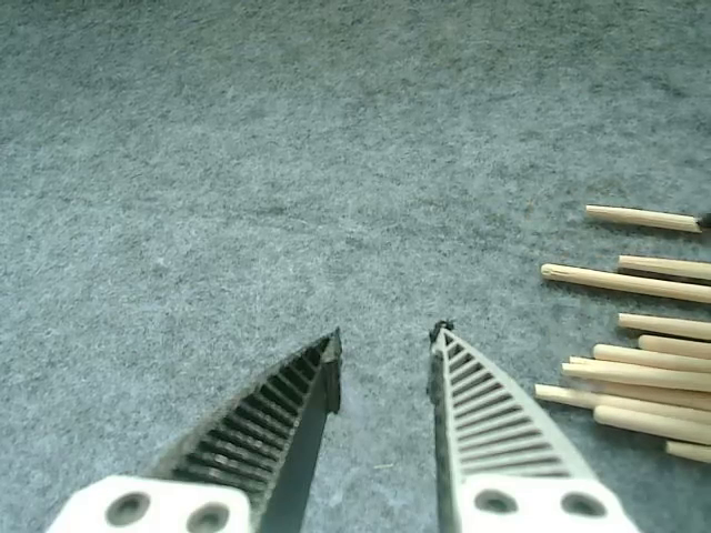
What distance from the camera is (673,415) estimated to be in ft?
0.512

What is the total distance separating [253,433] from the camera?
0.091m

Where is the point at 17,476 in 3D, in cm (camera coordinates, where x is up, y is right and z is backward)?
(-8.0, -12.8, -18.8)

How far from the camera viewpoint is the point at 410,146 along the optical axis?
0.769ft

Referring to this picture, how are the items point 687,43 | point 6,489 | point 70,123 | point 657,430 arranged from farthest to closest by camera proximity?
point 70,123 → point 687,43 → point 6,489 → point 657,430

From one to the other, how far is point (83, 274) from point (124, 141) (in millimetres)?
83

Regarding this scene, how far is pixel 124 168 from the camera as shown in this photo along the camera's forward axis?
0.264 meters

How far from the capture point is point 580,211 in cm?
20.0

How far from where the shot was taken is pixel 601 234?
0.193m

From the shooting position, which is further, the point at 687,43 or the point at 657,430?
the point at 687,43

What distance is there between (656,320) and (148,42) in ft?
1.045

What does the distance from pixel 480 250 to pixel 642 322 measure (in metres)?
0.061

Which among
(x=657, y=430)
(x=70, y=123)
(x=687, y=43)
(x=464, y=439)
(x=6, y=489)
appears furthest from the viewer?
(x=70, y=123)

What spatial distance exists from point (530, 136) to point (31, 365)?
0.778 ft

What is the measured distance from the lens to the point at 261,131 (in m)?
0.259

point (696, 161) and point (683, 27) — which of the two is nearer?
point (696, 161)

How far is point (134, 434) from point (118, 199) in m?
0.122

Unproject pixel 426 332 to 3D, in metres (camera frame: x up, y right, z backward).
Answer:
(-0.025, 0.026, -0.187)

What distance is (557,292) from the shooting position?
18.5 cm

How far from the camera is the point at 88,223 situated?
248mm

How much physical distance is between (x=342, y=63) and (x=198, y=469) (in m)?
0.240

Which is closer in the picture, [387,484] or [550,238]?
[387,484]

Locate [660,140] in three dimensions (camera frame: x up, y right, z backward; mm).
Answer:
(52, 127, -210)
